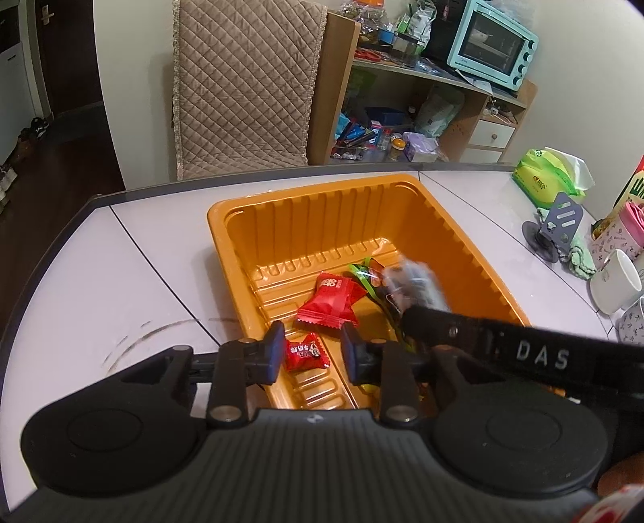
Judging from the image, how far is pixel (239, 416) from pixel (286, 10), in cm?
roughly 92.2 centimeters
Report the depth value at pixel (361, 103). Use cm.
roughly 112.6 centimeters
how far away is pixel (339, 260) from the camera in this shot
Use cm.
roughly 30.0 centimeters
Is it more than 40 centimeters from the camera to pixel (318, 288)?
no
What depth would a depth sensor at the camera report for pixel (160, 122), in cm?
roughly 98.1 centimeters
Straight-line distance, pixel (372, 314) to pixel (361, 103), in cm?
roughly 110.6 centimeters
